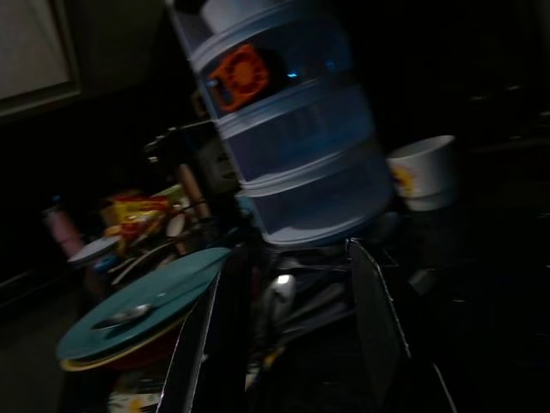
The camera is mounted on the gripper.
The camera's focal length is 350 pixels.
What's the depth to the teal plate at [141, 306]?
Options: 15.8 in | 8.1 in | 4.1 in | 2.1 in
15.8 in
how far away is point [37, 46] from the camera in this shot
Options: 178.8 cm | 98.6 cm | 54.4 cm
98.6 cm
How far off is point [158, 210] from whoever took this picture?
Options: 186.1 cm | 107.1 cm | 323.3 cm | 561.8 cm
107.1 cm
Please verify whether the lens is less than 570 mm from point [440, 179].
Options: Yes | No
Yes
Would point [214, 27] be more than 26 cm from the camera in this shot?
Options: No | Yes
Yes
